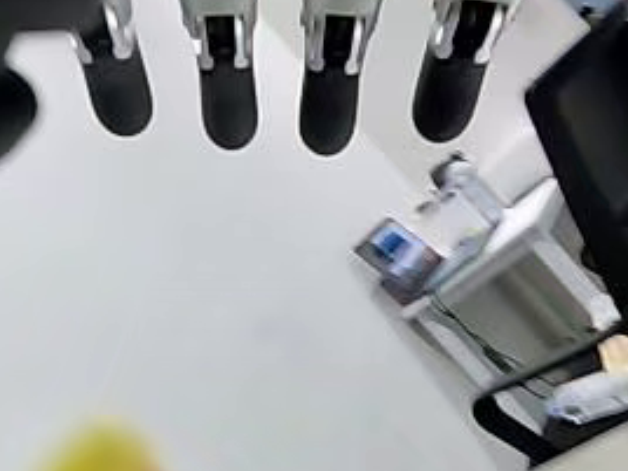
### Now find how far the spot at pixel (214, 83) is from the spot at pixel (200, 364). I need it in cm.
That's roughly 84.8cm.

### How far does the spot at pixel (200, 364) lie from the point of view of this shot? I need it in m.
I'd estimate 0.989m.

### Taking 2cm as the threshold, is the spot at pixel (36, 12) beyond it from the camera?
Yes

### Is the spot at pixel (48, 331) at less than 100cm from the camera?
Yes

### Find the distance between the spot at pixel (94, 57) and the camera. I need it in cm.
It's about 15.8cm away.

